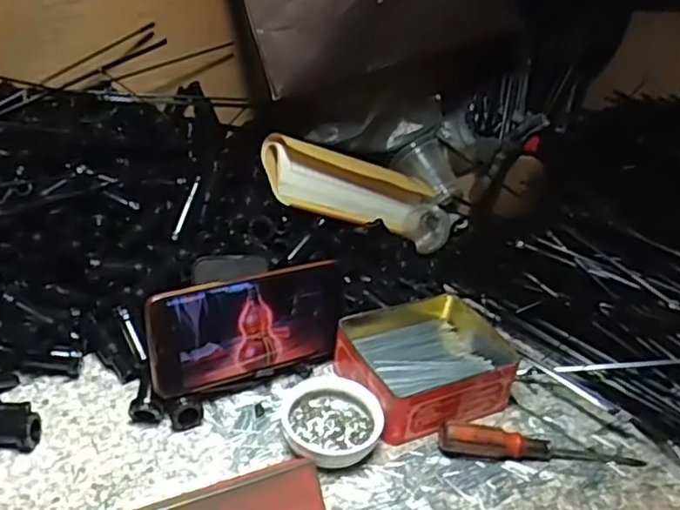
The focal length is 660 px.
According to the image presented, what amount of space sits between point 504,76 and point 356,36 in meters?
0.231

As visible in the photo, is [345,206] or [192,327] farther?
[345,206]

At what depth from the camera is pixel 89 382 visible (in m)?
0.520

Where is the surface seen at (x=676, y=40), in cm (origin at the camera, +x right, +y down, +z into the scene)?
(39.2, -25.0, 78.7)

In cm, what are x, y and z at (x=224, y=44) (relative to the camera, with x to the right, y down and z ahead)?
(-12.7, -23.0, 71.9)

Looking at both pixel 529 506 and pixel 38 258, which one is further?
pixel 38 258

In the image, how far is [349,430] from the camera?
48.9 cm

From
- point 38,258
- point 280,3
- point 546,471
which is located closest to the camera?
point 546,471

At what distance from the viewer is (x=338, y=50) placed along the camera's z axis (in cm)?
65.2

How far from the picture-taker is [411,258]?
67.2 centimetres

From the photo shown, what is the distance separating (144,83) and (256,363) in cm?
36.1

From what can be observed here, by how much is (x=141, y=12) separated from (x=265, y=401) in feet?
1.357

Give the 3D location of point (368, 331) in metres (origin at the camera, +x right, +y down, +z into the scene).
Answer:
(0.024, 0.065, 0.569)

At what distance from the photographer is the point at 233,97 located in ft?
2.437

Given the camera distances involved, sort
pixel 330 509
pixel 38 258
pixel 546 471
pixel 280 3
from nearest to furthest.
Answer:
pixel 330 509 → pixel 546 471 → pixel 38 258 → pixel 280 3

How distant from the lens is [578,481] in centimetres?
48.8

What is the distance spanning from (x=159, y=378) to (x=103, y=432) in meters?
0.059

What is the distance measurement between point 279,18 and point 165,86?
165 millimetres

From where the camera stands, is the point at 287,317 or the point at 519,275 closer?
the point at 287,317

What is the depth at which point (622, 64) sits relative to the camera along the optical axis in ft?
2.809

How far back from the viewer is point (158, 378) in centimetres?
47.5

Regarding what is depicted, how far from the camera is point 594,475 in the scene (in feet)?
1.615

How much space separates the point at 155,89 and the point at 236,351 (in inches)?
13.83
